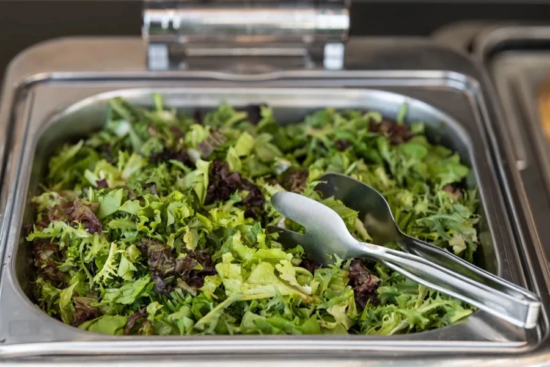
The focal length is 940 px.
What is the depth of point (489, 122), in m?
0.782
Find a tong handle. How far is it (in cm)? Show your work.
Pixel: (462, 287)
Edge pixels: (364, 249), (538, 316)
Size in the image = √((538 − 364)² + (316 − 249)²) = 186 px
Real size ≈ 12.1 cm
Distance = focal length × real size ÷ size in the image = 940 × 12.1 ÷ 186 = 61.2 cm
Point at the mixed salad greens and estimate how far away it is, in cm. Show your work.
Pixel: (216, 211)
Edge pixels: (30, 229), (476, 217)
Size in the image = √((476 − 30)² + (229 − 217)²) = 446 px
Real size ≈ 32.1 cm
Distance = focal length × real size ÷ size in the image = 940 × 32.1 ÷ 446 = 67.7 cm
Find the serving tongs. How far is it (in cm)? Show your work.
Pixel: (404, 263)
Edge pixels: (276, 193), (538, 312)
Size in the image = √((538 − 276)² + (312 − 193)²) = 288 px
Real size ≈ 20.1 cm
Distance = focal length × real size ÷ size in the image = 940 × 20.1 ÷ 288 = 65.6 cm
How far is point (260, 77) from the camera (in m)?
0.809
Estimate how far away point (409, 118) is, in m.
0.814
